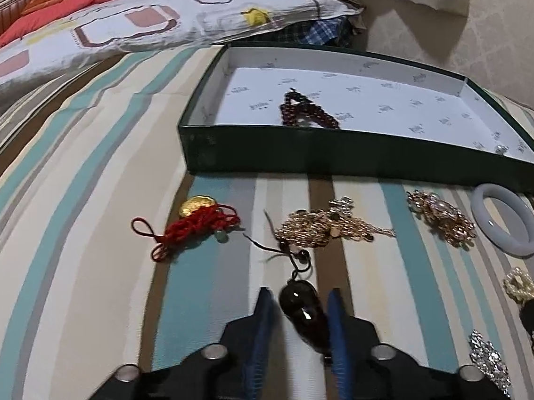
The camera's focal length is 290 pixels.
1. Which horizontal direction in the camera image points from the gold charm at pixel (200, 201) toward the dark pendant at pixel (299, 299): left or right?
right
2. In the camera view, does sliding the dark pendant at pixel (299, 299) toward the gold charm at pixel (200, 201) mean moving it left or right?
left
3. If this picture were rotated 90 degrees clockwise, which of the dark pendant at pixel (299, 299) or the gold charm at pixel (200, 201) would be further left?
the dark pendant
